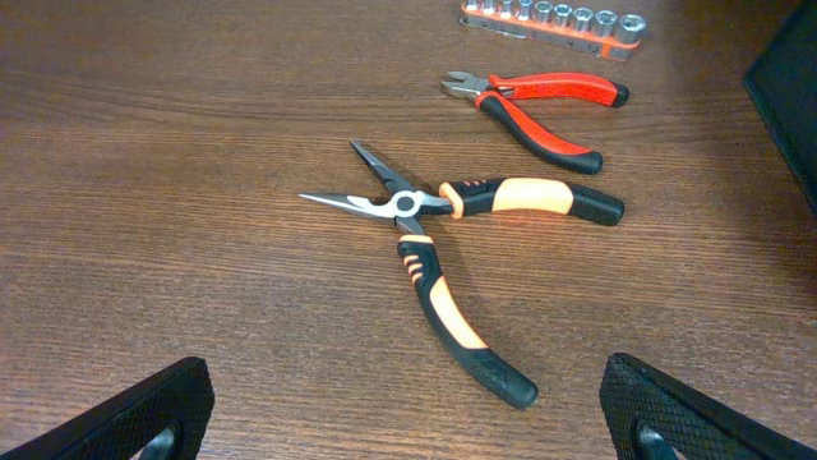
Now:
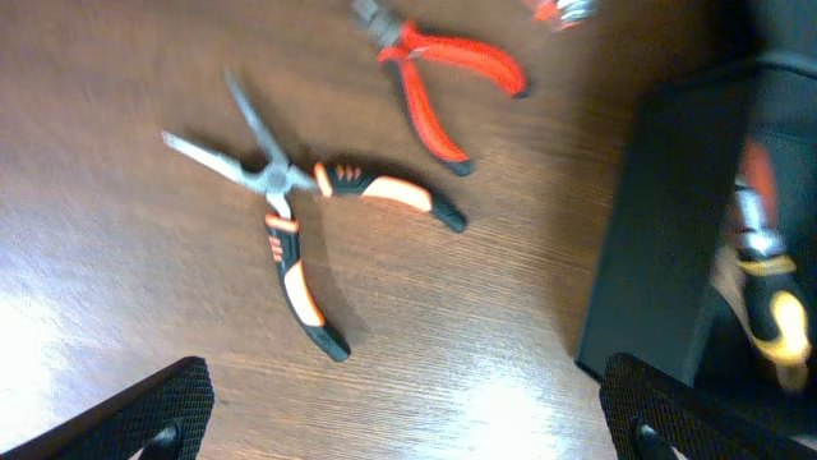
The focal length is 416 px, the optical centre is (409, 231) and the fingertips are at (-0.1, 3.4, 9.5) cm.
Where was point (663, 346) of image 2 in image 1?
out of view
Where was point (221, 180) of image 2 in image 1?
[351, 227]
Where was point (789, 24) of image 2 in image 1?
out of view
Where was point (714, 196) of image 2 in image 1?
out of view
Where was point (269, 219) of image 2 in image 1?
[401, 237]
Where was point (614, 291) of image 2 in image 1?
out of view
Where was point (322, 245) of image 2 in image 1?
[464, 273]
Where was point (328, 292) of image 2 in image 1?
[484, 325]
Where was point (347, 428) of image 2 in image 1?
out of view
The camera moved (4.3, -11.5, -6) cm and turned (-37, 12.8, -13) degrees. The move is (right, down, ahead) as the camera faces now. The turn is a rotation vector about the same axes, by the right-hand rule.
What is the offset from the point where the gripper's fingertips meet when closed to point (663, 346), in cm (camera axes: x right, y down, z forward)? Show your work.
In image 1: out of view, so can't triangulate
Estimated depth ≈ 21.0 cm
Right of the camera ≈ 13.0 cm
Down from the camera ≈ 5.9 cm
Offset = (right, down, depth) - fingertips = (13.0, 5.9, 21.0) - (-0.1, 3.4, 9.5) = (13.1, 2.5, 11.5) cm
Would closing now pinch that exact spot? no
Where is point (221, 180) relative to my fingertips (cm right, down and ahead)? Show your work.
In image 1: (351, 227)
Lens distortion: small
With the camera's turn undone = (351, 227) rotated by (37, -12.8, 13) degrees = (259, -134)
Disparity in y = -134 - 180 = -314 px
Pixels from centre = -134 - 231 = -365 px
Depth = (focal length · move down - pixels from centre · move ahead) / disparity = (416 · (-11.5) - (-365) · (-6)) / (-314) = (-4784 - 2190) / (-314) = -6974 / (-314) = 22.2 cm
Right of the camera = (x - centre x) · depth / focal length = (221 - 409) · 22.2 / 416 = -10.0 cm
Down from the camera = (y - centre y) · depth / focal length = (180 - 231) · 22.2 / 416 = -2.7 cm
Offset = (right, down, depth) - fingertips = (-10.0, -2.7, 22.2) - (-0.1, 3.4, 9.5) = (-9.9, -6.1, 12.7) cm
Would closing now pinch that exact spot? no
